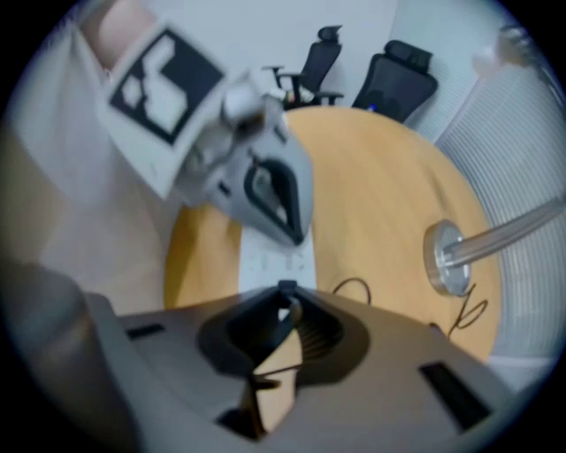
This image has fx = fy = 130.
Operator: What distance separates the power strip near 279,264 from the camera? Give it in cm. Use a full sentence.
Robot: Seen from the camera, the power strip near 279,264 lies at a depth of 15.5 cm.
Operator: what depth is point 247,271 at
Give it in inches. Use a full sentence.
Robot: Point 247,271 lies at roughly 6.2 in from the camera.
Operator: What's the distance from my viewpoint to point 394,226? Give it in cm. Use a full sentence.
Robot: Relative to the camera, point 394,226 sits at a depth of 19.6 cm.
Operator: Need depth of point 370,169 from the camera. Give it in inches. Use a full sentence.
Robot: Relative to the camera, point 370,169 sits at a depth of 9.6 in.
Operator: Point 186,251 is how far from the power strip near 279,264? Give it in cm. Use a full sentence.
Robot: The 3D distance between the power strip near 279,264 and point 186,251 comes to 15.5 cm.
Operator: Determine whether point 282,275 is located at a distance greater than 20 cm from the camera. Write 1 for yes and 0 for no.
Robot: 0
